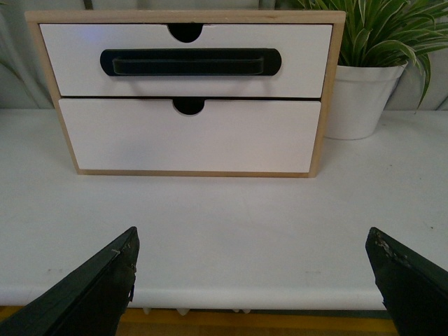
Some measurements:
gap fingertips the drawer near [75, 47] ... 0.319 m
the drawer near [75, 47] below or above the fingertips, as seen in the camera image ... above
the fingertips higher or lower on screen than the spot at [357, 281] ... higher
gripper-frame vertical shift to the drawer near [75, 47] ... up by 0.035 m
